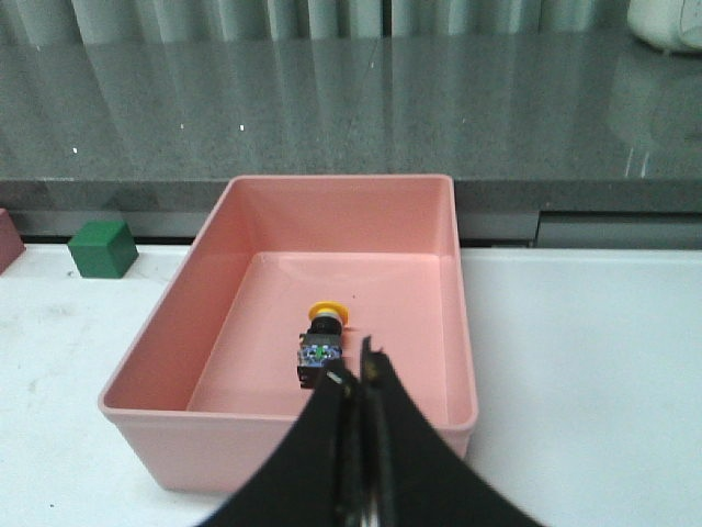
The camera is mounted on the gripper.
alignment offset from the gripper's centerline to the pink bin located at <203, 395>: 0.13 metres left, 0.21 metres down
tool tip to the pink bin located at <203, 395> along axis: 0.29 metres
